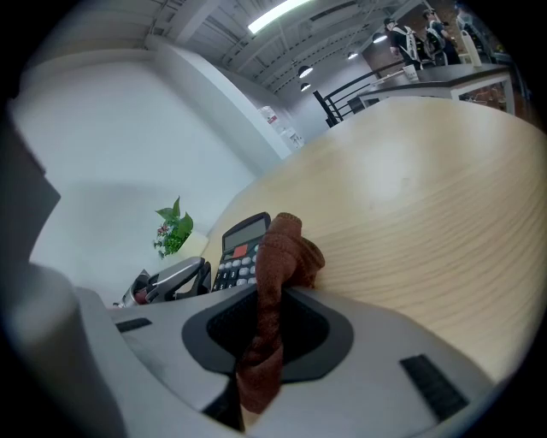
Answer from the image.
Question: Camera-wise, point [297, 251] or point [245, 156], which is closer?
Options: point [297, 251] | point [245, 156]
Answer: point [297, 251]

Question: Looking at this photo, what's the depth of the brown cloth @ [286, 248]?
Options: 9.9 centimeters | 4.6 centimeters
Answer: 9.9 centimeters

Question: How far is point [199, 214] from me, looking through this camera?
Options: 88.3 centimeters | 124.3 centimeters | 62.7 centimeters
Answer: 62.7 centimeters

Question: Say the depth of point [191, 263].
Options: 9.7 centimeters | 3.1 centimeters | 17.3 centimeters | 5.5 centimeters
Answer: 17.3 centimeters

